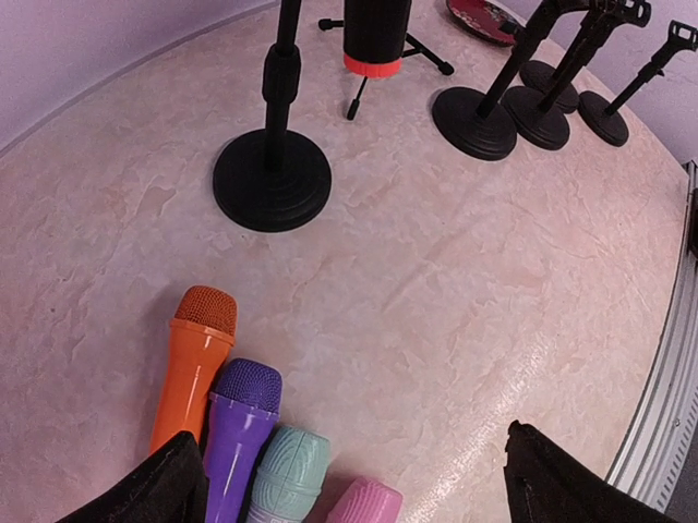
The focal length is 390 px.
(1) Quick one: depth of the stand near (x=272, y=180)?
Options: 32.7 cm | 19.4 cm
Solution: 32.7 cm
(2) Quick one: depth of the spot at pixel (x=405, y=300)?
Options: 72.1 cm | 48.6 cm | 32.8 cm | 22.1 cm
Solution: 32.8 cm
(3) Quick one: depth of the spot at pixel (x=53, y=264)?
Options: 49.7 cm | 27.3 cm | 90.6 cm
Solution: 27.3 cm
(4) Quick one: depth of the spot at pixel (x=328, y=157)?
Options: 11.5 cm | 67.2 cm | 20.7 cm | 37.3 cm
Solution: 37.3 cm
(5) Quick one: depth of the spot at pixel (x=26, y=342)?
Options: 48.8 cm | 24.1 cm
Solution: 24.1 cm
